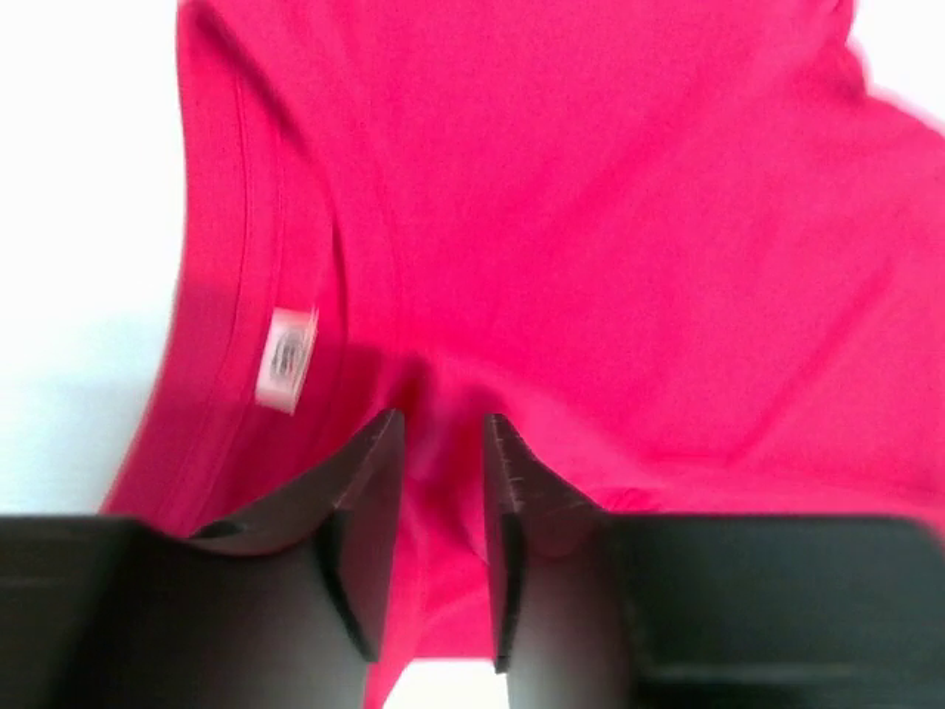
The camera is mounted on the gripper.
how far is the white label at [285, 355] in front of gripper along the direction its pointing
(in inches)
1.5
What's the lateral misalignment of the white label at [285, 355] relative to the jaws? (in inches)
2.0 to the left
